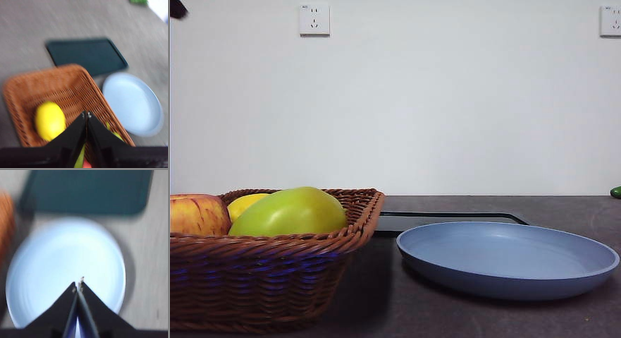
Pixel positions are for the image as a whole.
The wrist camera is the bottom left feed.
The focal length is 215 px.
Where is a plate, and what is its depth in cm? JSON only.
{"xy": [64, 260], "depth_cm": 38.0}
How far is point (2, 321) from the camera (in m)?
0.380
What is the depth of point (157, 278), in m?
0.308
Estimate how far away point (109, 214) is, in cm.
37.2
